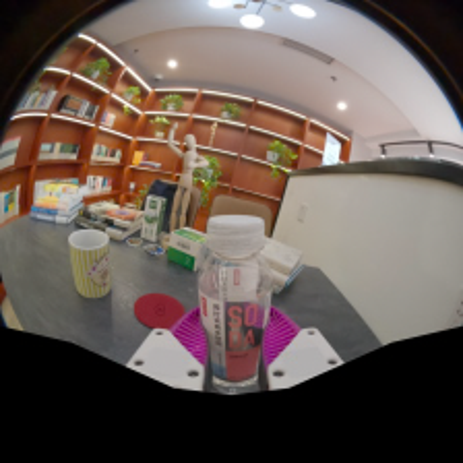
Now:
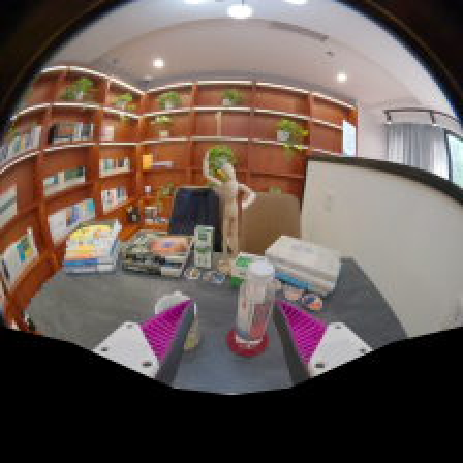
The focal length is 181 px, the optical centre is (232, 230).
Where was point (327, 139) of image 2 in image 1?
hidden
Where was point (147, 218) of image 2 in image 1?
hidden
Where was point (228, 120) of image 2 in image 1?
[222, 133]
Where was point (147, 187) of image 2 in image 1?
[132, 183]
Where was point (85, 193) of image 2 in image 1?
[74, 171]
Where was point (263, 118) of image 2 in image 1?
[256, 137]
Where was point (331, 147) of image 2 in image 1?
hidden
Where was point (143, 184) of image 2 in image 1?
[129, 180]
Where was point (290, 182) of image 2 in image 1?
[271, 204]
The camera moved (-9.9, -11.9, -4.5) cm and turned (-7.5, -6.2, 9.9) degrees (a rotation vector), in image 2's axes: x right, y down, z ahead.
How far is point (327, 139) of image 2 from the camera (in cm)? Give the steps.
Match in image 1: hidden, so can't triangulate
Depth ≈ 205.6 cm
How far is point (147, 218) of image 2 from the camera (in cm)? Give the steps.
Match in image 1: hidden, so can't triangulate
Depth ≈ 264.9 cm
